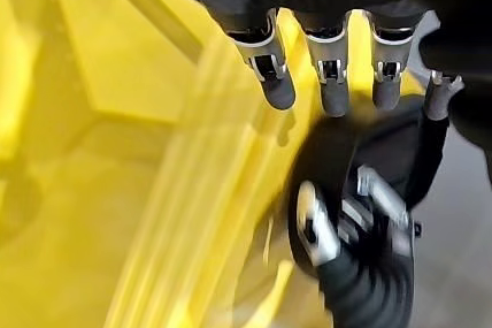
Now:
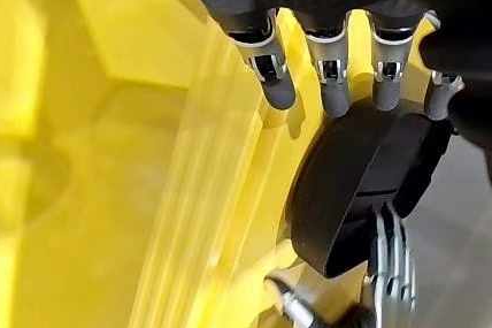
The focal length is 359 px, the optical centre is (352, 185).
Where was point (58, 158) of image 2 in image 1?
[30, 187]
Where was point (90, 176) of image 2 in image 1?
[61, 208]
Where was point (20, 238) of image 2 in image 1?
out of view
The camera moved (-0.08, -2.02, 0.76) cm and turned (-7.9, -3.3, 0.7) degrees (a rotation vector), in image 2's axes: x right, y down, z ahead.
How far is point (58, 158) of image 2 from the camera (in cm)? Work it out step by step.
Same point in image 1: (30, 187)
Lens distortion: small
With the camera's turn undone = (30, 187) rotated by (7.9, 3.3, -0.7) degrees = (63, 142)
Disparity in y = 142 - 158 = -16 px
Pixels from centre = 142 - 185 = -43 px
Depth = (focal length * move down - pixels from centre * move ahead) / disparity = (359 * (-2.02) - (-43) * 0.76) / (-16) = (-725.18 - (-32.68)) / (-16) = -692.5 / (-16) = 43.3 cm
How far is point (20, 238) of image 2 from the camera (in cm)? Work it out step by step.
Same point in image 1: out of view, so can't triangulate
Estimated depth: about 45.2 cm
